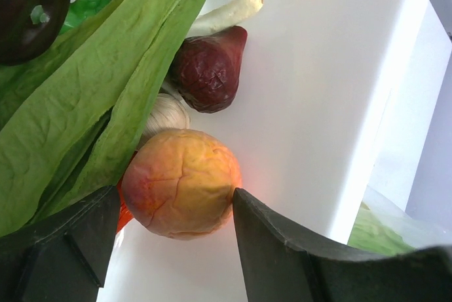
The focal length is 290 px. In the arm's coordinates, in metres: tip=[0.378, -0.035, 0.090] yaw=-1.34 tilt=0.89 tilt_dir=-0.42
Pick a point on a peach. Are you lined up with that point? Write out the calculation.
Peach: at (183, 177)
Spot straight below the gripper: (175, 192)
Error right in the picture ≈ -0.001 m
Error up in the picture ≈ 0.009 m
Picture right, in the arm's axes = (cos(yaw), sin(yaw)) = (cos(-1.34), sin(-1.34)) = (0.229, -0.973)
Picture up, in the arm's axes = (-sin(yaw), cos(yaw)) = (0.973, 0.229)
Move = error right × picture right + error up × picture up = -0.001 × (0.229, -0.973) + 0.009 × (0.973, 0.229) = (0.009, 0.003) m
New position = tip + move = (0.378, -0.035) + (0.009, 0.003) = (0.387, -0.032) m
Length of the move = √(0.009² + 0.003²) = 0.009 m
Lined up (within 0.02 m)? 0.009 < 0.02, so yes
